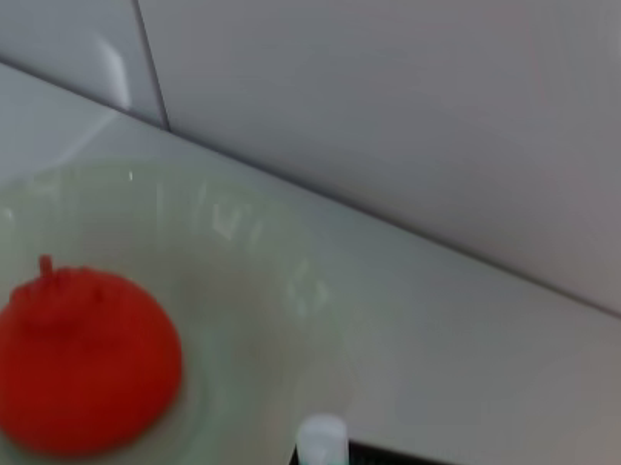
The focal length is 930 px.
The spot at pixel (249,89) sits 50.8cm from the camera.
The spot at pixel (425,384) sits 42.8cm from the camera.
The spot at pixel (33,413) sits 39.4cm from the camera.
